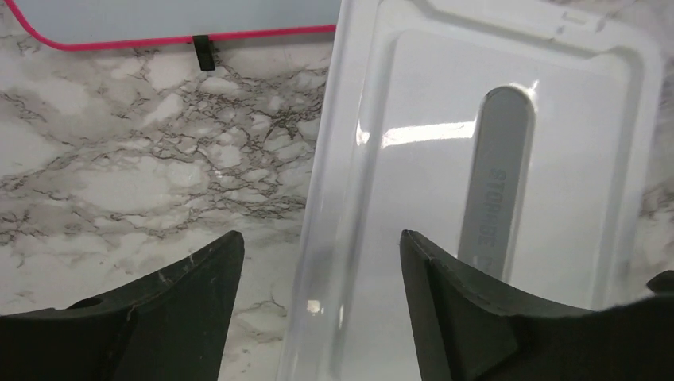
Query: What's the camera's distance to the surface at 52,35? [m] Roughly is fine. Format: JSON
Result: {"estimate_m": 0.28}
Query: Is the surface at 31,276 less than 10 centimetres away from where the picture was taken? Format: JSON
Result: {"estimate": false}
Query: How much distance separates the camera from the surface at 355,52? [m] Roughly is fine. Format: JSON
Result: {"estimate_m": 0.19}
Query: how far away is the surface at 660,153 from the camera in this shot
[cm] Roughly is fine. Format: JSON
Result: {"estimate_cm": 40}
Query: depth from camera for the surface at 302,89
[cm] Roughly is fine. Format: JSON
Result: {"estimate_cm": 34}
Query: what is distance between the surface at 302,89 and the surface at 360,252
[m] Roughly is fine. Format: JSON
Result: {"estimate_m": 0.21}
